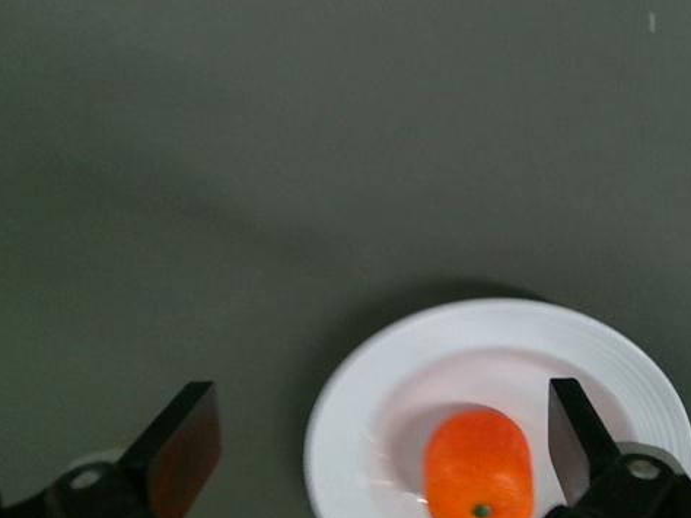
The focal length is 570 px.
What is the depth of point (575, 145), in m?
0.299
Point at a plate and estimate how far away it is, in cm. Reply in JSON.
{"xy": [369, 399], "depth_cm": 31.0}
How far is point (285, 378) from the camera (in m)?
0.347
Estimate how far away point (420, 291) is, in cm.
32.5
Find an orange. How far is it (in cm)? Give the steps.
Position in the image: (478, 476)
Opposite edges: (423, 476), (532, 476)
Apparent size = 532 - 423 = 109 px
Physical size ≈ 5.7 cm
Distance = focal length × physical size / apparent size = 570 × 5.7 / 109 = 29.8 cm
